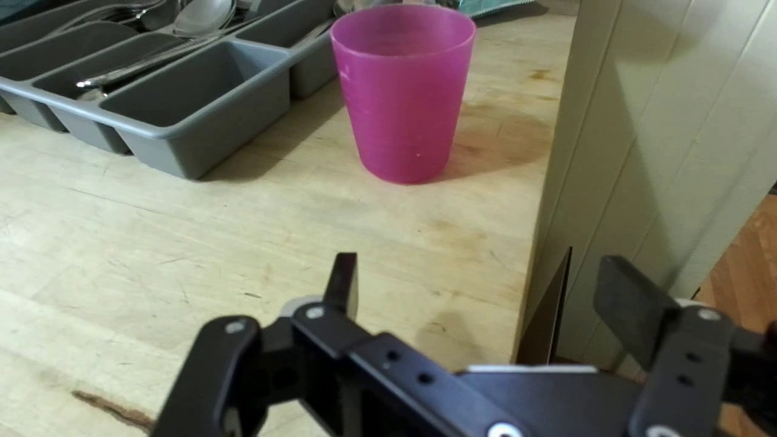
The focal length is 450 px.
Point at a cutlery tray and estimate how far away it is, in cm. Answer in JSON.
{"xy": [236, 130], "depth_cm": 28.8}
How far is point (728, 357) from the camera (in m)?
0.092
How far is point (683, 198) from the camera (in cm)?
75.1
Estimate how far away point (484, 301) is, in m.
0.208
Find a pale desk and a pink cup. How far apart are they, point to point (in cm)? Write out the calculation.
Pale desk: pixel (182, 243), depth ≈ 23.9 cm
Pink cup: pixel (403, 102), depth ≈ 22.5 cm
Offset in the image plane ≈ 13.8 cm
Depth offset = 23.9 − 22.5 = 1.4 cm
Straight-line distance = √(offset in the image plane² + depth offset²) = √(13.8² + 1.4²) = 13.9 cm
